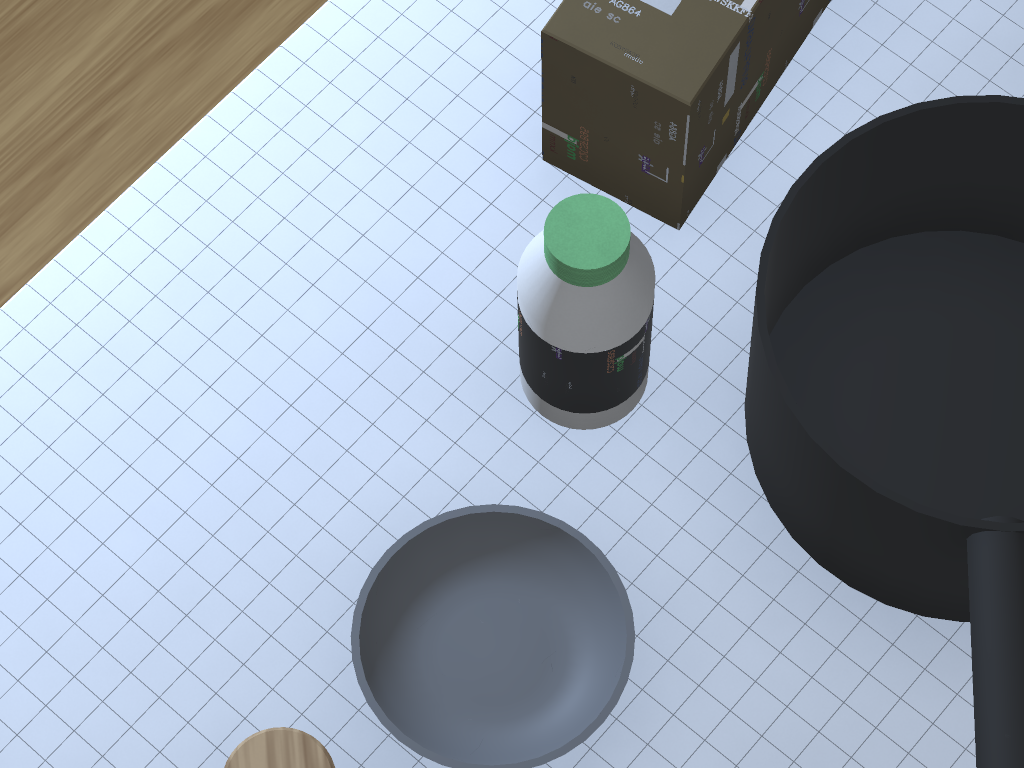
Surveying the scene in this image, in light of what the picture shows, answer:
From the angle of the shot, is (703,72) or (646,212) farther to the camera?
(646,212)

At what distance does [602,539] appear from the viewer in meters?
0.923

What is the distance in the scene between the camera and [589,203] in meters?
0.857

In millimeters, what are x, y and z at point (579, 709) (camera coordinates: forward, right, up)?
(884, 24, -116)

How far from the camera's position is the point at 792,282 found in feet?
3.098

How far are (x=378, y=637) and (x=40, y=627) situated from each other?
127 millimetres

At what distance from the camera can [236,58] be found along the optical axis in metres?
1.978

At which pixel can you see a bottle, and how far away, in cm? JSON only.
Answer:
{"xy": [585, 314], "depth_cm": 86.6}

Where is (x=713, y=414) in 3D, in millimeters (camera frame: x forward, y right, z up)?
(944, 77, -12)

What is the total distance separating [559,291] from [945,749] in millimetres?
216

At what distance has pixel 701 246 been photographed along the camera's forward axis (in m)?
0.975

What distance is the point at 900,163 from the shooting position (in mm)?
920

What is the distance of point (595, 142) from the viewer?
0.956m

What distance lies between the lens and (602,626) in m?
0.897

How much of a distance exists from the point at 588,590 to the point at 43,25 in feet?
4.005

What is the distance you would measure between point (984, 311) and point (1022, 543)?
6.30 inches

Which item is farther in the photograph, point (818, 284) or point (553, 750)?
point (818, 284)

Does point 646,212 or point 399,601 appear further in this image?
point 646,212
